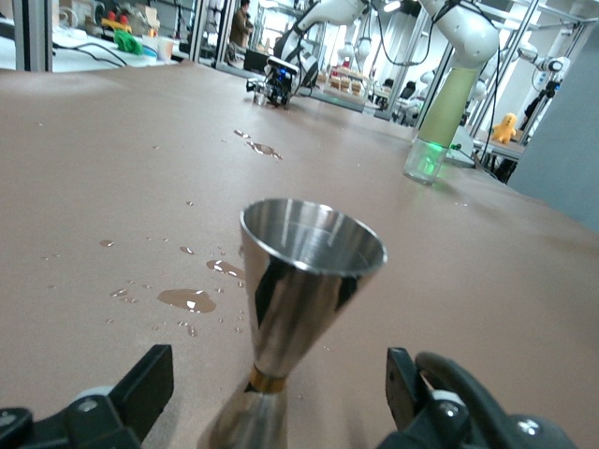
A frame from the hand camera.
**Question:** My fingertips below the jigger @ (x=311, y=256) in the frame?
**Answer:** yes

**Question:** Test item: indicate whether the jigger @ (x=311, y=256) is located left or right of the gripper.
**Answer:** right

